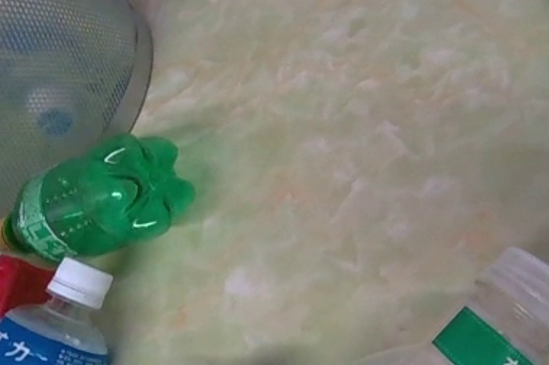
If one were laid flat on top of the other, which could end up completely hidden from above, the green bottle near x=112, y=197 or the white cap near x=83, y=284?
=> the white cap
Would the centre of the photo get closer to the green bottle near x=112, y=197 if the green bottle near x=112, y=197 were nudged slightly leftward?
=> no
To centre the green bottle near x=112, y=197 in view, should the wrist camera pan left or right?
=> left
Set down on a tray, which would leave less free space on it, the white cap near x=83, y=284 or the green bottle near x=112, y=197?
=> the green bottle
